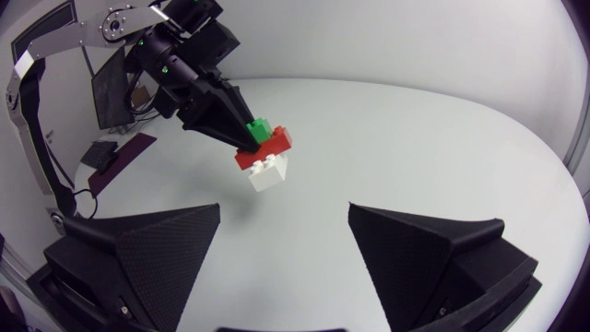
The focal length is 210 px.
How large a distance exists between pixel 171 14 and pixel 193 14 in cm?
2.6

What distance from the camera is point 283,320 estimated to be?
198 millimetres

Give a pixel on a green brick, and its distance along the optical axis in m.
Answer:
(260, 129), 0.219 m

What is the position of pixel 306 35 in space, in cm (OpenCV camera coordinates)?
(7.3, -45.1, 69.8)

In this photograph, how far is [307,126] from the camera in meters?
0.525

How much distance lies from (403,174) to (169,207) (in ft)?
1.551

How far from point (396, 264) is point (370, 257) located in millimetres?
21

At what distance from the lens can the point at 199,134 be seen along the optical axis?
62.8 cm

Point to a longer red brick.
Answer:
[265, 147]

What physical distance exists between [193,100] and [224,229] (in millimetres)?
229

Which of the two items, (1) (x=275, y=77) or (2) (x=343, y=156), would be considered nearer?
(2) (x=343, y=156)

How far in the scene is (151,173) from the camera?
511 mm

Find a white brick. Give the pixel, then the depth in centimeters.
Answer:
(268, 172), 20.4 centimeters

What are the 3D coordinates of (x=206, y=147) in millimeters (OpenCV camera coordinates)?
(-225, -23, 553)

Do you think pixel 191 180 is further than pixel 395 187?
Yes

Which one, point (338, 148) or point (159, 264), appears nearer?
point (159, 264)

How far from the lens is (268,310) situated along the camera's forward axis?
21.1 centimetres

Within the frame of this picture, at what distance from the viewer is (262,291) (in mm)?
234

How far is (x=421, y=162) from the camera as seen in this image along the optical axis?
34.6 cm

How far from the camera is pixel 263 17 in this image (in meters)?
0.727
